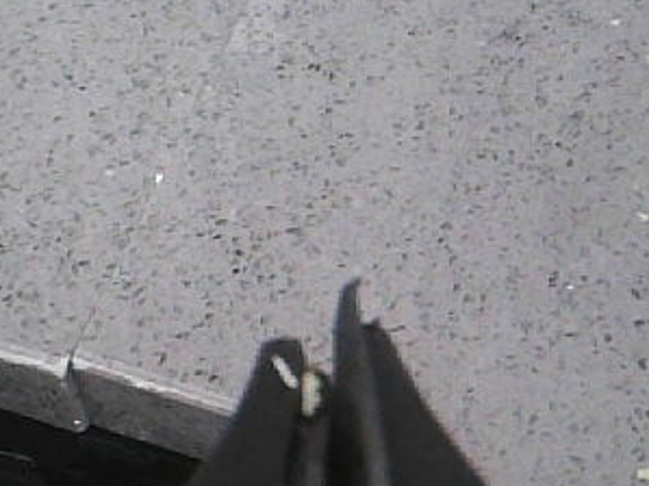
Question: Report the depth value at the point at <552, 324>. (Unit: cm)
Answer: 28.2 cm

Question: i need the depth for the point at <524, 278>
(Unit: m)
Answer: 0.288 m

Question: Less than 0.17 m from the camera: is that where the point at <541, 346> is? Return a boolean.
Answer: False

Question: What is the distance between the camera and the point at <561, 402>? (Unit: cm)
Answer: 27.1 cm

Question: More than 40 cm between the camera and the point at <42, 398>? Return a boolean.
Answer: False

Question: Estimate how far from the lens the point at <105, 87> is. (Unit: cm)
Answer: 31.7 cm

